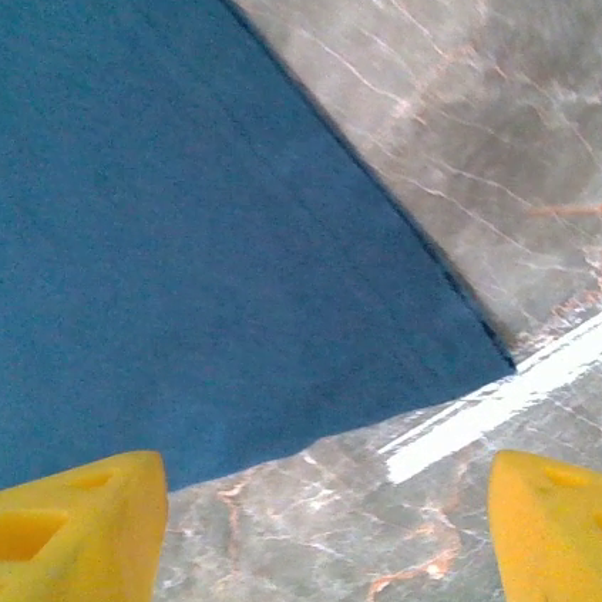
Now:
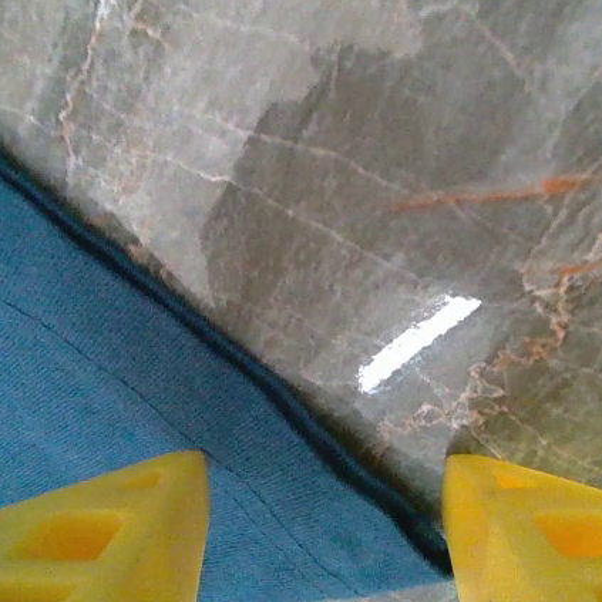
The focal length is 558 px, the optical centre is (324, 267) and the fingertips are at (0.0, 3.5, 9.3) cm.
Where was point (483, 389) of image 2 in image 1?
[557, 322]
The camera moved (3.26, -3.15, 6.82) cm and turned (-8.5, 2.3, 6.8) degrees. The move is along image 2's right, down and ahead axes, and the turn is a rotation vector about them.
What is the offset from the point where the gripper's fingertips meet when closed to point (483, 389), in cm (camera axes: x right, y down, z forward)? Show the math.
In image 1: (557, 322)
Lens distortion: small
Without the rotation = (557, 322) rotated by (8.5, -2.3, -6.8) degrees = (531, 213)
Shift in y = 213 - 389 = -176 px
Pixels from centre = 213 - 267 = -54 px
Depth = (focal length · move down - pixels from centre · move ahead) / shift = (558 · (-3.15) - (-54) · 6.82) / (-176) = (-1757.7 - (-368.28)) / (-176) = -1389.42 / (-176) = 7.9 cm
Right of the camera = (x - centre x) · depth / focal length = (483 - 324) · 7.9 / 558 = 2.3 cm
Down from the camera = (y - centre y) · depth / focal length = (389 - 267) · 7.9 / 558 = 1.7 cm
Offset = (right, down, depth) - fingertips = (2.3, 1.7, 7.9) - (0.0, 3.5, 9.3) = (2.3, -1.8, -1.4) cm
Between the fingers? no
